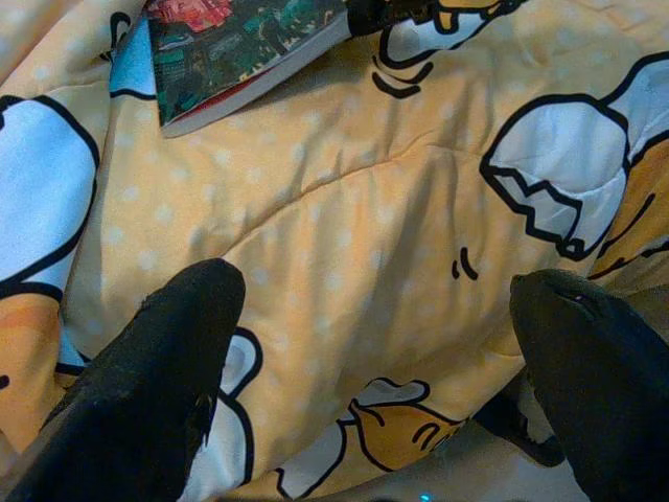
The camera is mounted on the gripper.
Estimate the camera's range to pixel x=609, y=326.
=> 2.8in.
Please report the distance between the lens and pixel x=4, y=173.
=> 9.1in.
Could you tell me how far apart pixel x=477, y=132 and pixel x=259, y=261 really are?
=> 6.4in.
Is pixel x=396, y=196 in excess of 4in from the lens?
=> Yes.
